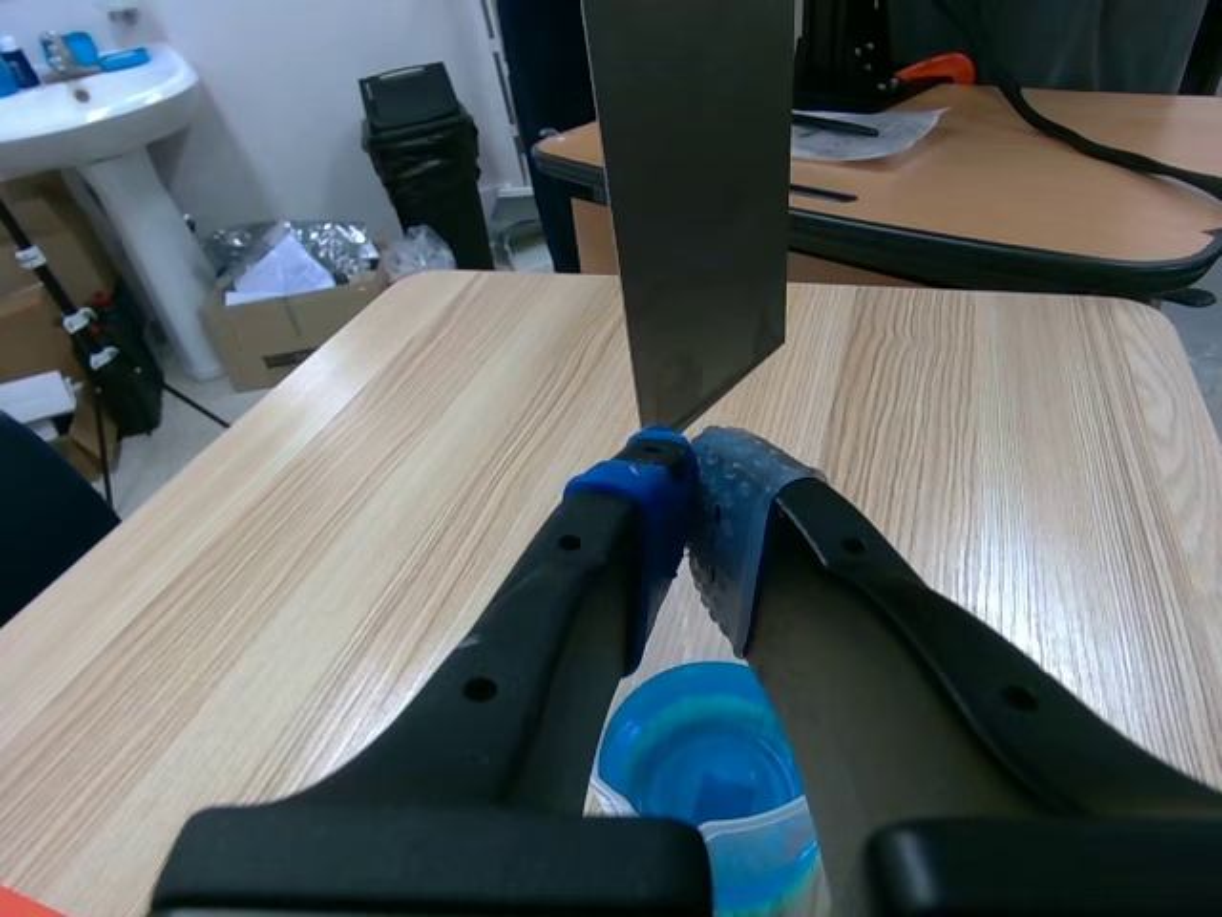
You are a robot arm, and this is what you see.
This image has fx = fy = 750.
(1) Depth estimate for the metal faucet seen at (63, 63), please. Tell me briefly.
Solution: From the viewpoint of this photo, the metal faucet seen at (63, 63) is 195.9 cm away.
